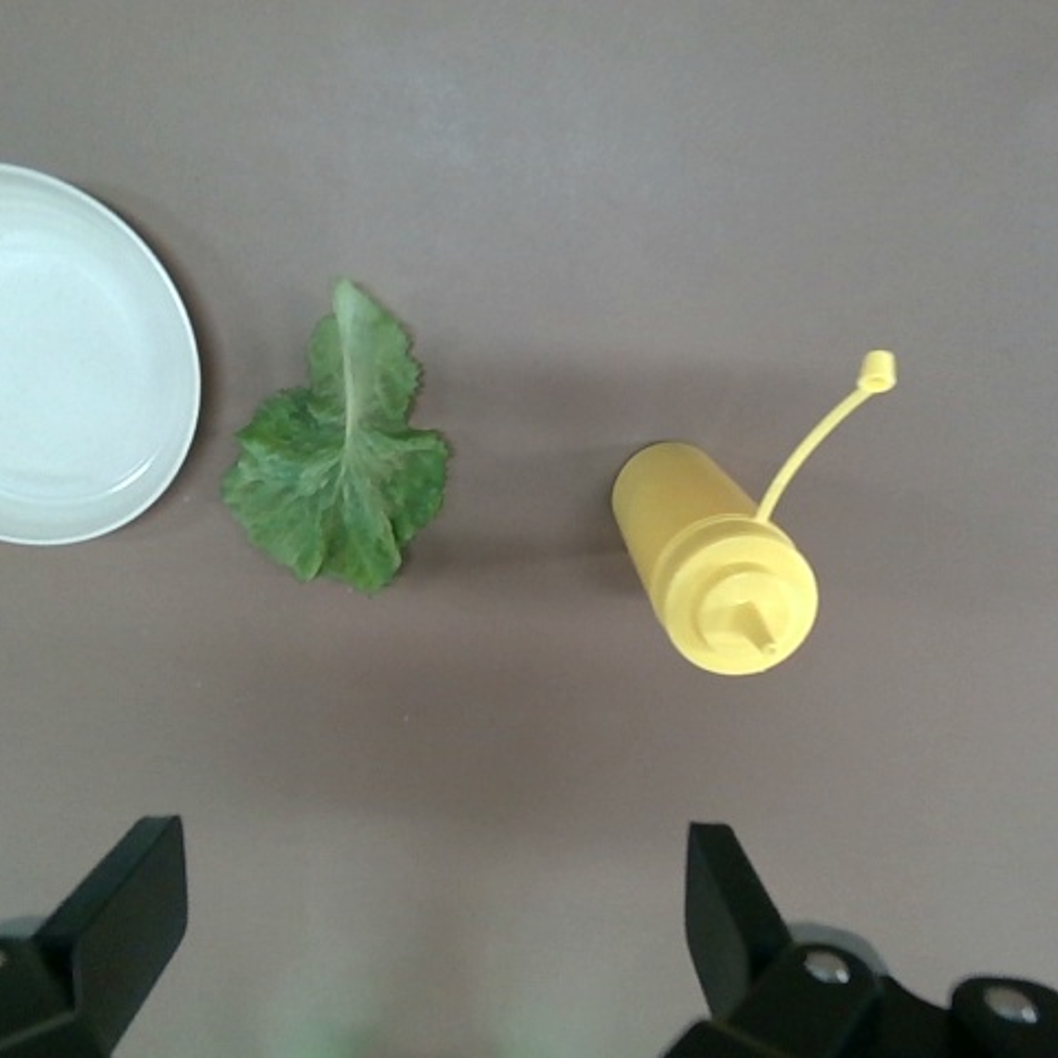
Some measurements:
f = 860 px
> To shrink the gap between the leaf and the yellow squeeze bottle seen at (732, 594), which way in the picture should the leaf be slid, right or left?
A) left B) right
B)
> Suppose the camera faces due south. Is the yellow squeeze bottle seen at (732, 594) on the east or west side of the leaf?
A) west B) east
A)
